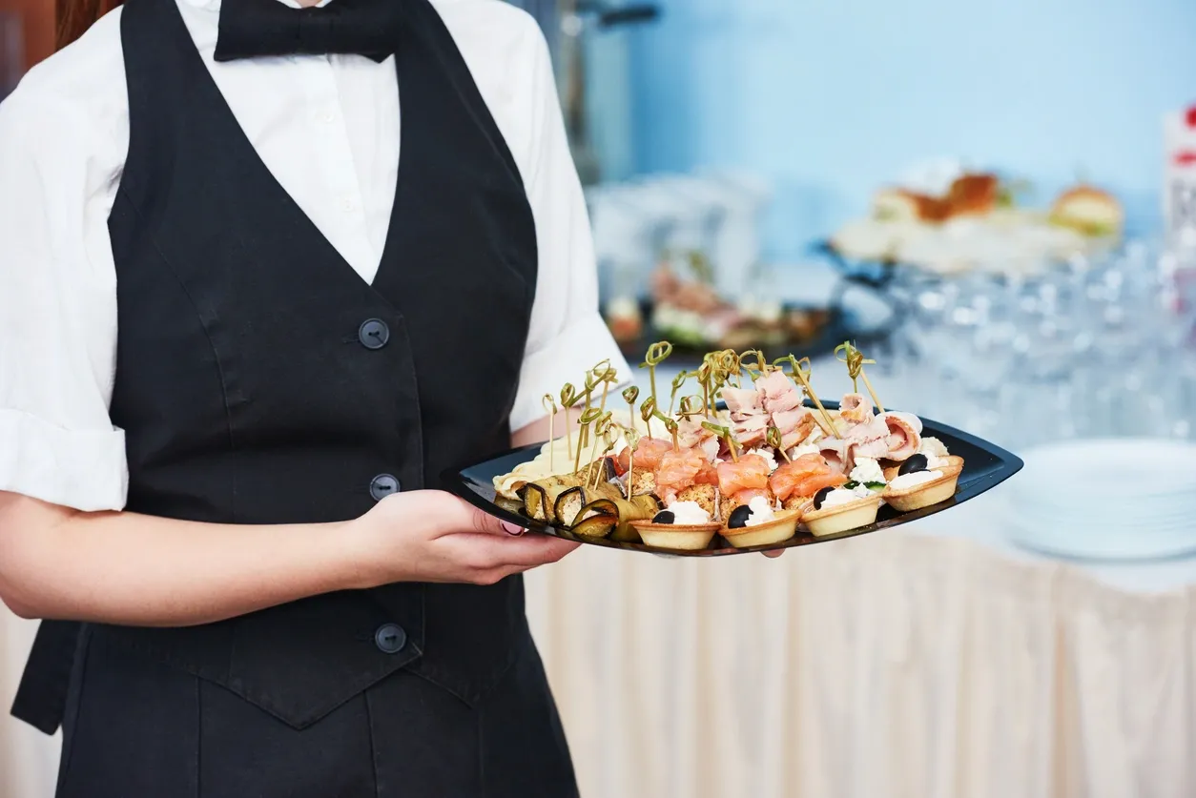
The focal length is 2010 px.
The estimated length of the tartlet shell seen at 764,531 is 5 cm.
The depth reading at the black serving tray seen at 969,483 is 131 cm.
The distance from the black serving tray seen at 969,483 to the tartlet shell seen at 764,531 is 15 cm.
